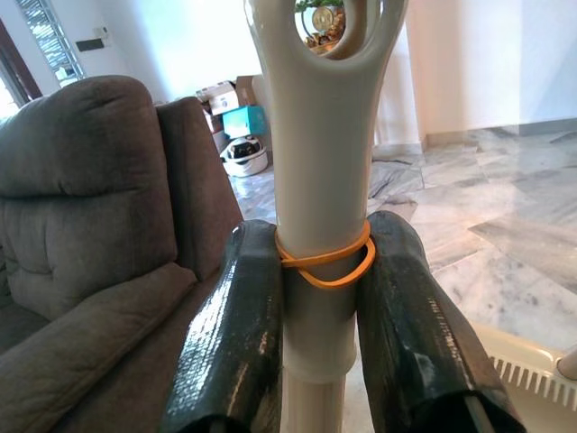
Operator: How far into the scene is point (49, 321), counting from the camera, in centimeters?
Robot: about 91.5 centimeters
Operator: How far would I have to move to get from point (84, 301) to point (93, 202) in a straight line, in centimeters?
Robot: about 20.9 centimeters
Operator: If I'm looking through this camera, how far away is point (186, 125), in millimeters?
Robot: about 805 millimeters
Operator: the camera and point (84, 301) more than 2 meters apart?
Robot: no
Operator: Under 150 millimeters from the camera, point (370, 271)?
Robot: yes
